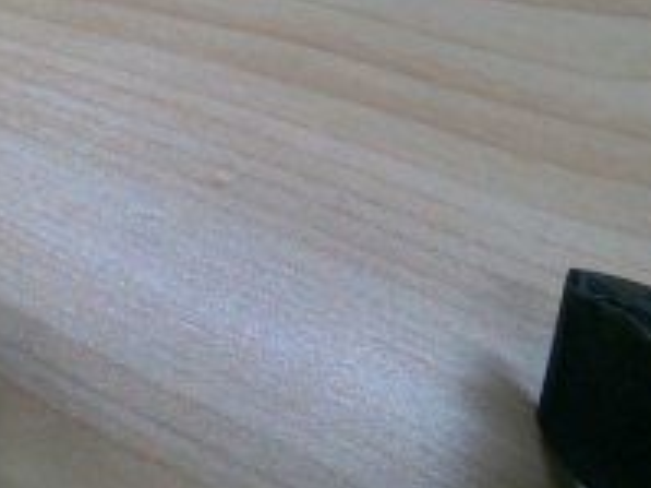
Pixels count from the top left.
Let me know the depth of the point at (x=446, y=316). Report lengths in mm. 112
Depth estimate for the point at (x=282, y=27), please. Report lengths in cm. 14
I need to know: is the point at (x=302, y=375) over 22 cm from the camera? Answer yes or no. no
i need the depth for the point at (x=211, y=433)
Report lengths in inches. 4
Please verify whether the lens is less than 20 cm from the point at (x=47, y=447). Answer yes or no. yes
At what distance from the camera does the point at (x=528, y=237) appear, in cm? 12
